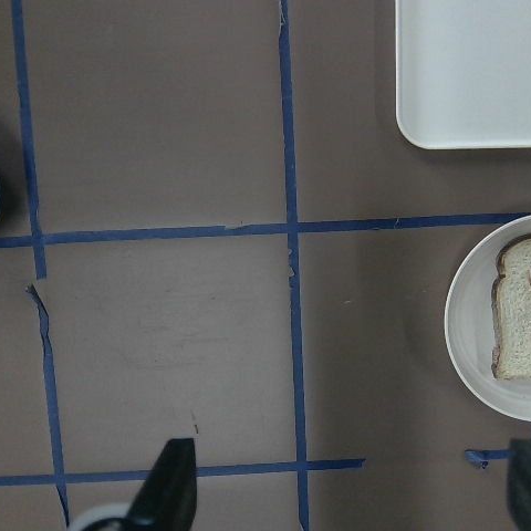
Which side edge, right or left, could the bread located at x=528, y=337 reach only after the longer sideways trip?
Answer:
left
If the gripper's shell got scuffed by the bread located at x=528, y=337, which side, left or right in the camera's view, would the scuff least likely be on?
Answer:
left
